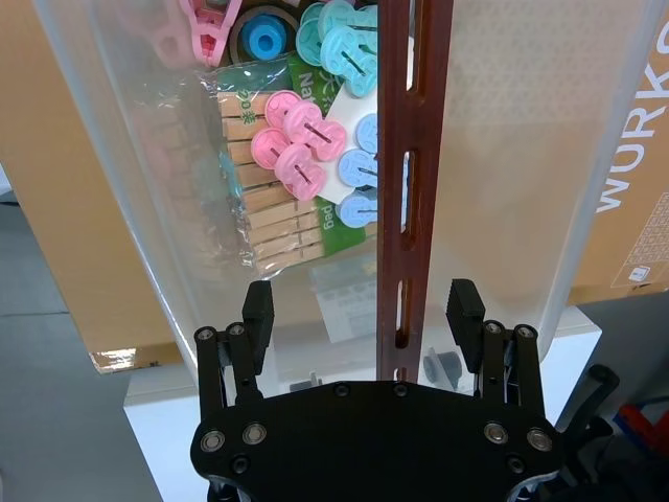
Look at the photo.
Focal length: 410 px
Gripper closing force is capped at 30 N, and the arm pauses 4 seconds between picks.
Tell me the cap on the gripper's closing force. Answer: The closing force is capped at 30 N.
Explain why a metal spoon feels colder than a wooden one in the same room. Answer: Metal conducts heat away from your hand faster than wood does.
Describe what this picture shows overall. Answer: A black two-fingered gripper reaches over a translucent plastic bin, with a long slotted dark red-brown bar running down across the view. Inside the bin are a clear packet of wooden pegs and several pink, blue and teal plastic pieces. Brown cardboard is visible on both sides, and a grey floor shows at the lower left.
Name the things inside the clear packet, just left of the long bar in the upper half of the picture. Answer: They look like wooden clothes pegs.
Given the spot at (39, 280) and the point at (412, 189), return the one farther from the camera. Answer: The spot at (39, 280).
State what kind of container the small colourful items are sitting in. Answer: A translucent plastic bin
